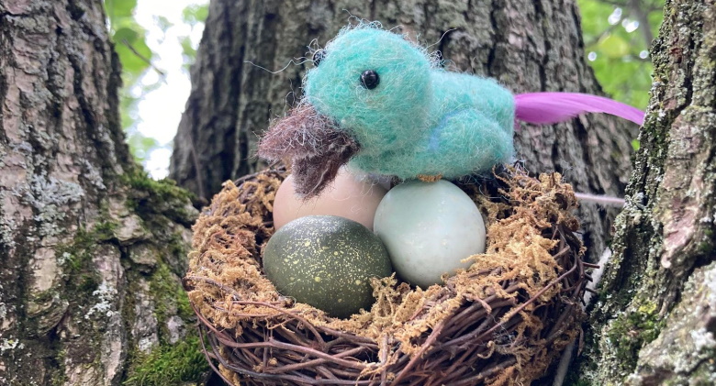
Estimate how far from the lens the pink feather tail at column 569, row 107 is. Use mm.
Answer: 363
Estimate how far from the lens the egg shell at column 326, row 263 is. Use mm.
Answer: 321
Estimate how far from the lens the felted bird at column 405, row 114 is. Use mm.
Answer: 310
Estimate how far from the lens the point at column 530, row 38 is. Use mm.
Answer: 436
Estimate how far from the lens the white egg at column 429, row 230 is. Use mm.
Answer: 329
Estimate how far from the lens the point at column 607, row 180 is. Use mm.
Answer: 430
